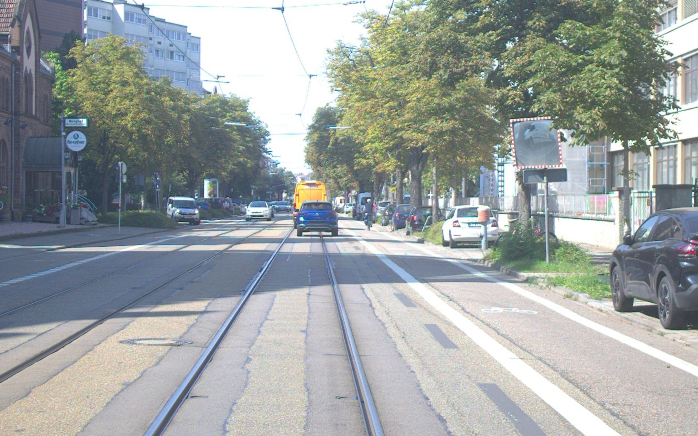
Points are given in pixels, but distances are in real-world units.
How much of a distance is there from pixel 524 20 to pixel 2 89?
1421 inches

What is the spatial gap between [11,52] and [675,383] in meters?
57.1

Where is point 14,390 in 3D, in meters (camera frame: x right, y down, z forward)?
(-2.71, 1.39, 11.72)

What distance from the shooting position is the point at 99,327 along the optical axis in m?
17.5

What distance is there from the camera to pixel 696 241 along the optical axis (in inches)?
720

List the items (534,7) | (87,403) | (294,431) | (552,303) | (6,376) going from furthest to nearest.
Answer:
(534,7)
(552,303)
(6,376)
(87,403)
(294,431)

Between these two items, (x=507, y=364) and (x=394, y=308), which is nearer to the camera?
(x=507, y=364)

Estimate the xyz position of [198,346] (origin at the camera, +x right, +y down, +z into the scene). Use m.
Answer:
(-1.60, 1.36, 15.36)

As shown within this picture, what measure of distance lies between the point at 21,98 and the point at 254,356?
189 feet

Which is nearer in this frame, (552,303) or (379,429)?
(379,429)

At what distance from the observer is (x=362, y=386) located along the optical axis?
12318mm

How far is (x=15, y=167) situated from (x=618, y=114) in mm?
49100

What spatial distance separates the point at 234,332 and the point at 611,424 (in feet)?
24.0

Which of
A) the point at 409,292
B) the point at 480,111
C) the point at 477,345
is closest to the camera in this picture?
the point at 477,345

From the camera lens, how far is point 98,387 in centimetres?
1189

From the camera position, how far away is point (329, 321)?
1868 centimetres

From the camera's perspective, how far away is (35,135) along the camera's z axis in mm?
70682

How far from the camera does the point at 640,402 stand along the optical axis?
11.7 meters

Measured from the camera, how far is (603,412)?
11080mm

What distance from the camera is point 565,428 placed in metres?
10.0

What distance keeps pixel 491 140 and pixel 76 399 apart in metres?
45.0

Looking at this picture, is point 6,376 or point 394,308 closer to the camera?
point 6,376

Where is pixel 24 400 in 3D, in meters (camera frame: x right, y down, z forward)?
(-2.49, 1.39, 11.09)
